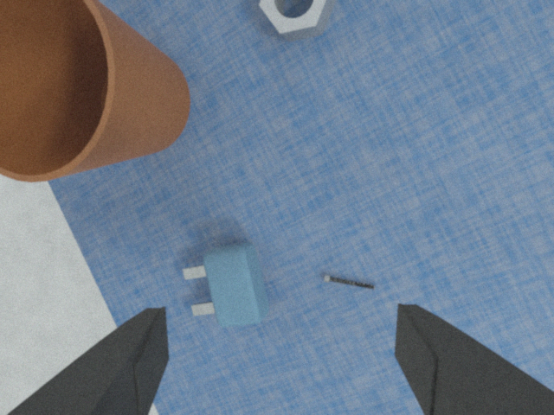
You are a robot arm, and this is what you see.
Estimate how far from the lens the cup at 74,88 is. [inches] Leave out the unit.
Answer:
9.8
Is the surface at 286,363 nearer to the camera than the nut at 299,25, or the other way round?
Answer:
nut at 299,25
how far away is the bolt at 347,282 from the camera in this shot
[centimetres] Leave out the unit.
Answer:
23.5
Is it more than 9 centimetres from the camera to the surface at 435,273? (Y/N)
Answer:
Y.
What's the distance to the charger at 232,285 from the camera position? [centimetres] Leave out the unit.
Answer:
23.6
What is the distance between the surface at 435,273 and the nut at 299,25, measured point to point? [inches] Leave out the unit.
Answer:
5.7
